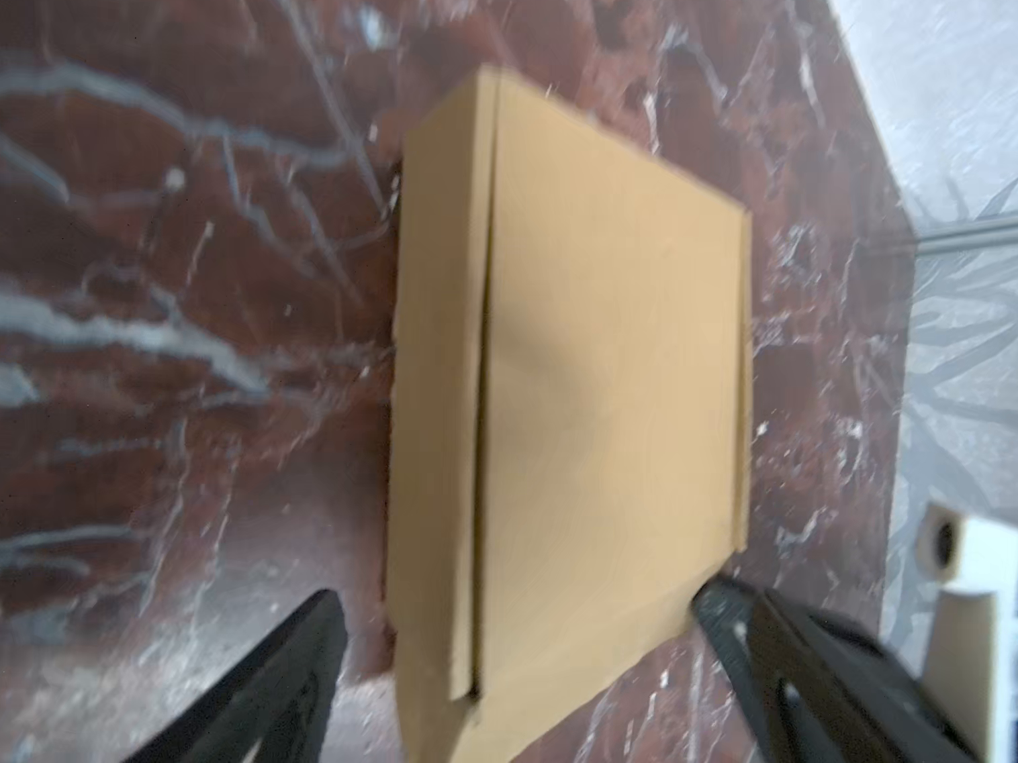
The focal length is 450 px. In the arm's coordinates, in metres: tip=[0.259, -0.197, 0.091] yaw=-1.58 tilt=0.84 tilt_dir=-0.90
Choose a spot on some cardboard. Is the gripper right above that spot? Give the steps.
Cardboard: pixel (569, 492)
Spot straight below the gripper: (460, 569)
Offset right in the picture ≈ 0.035 m
Offset up in the picture ≈ 0.013 m
Picture right, in the arm's axes = (cos(yaw), sin(yaw)) = (cos(-1.58), sin(-1.58)) = (-0.009, -1.000)
Picture up, in the arm's axes = (-sin(yaw), cos(yaw)) = (1.000, -0.009)
Move = offset right × picture right + offset up × picture up = 0.035 × (-0.009, -1.000) + 0.013 × (1.000, -0.009) = (0.013, -0.035) m
Target = tip + move = (0.259, -0.197) + (0.013, -0.035) = (0.272, -0.232) m
Length of the move = √(0.013² + (-0.035)²) = 0.037 m
Lined up (within 0.02 m)? 0.037 ≥ 0.02, so no
